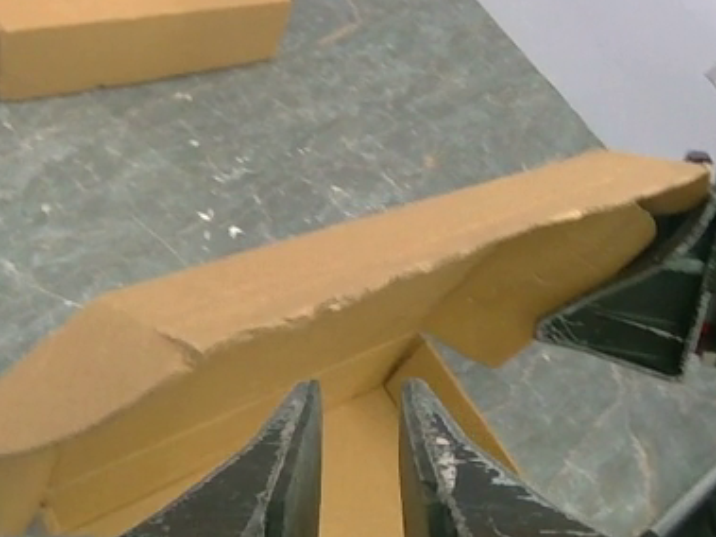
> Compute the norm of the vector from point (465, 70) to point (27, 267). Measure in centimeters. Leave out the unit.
53.5
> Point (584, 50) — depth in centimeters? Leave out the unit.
89.3
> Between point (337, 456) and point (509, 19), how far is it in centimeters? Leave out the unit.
68.5
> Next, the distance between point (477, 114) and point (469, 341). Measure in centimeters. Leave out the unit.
40.2
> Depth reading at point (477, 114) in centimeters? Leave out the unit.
79.0
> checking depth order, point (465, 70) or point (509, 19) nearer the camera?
point (465, 70)
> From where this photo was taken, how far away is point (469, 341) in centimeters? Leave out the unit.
45.1
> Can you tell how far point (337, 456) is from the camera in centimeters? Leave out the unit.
48.1
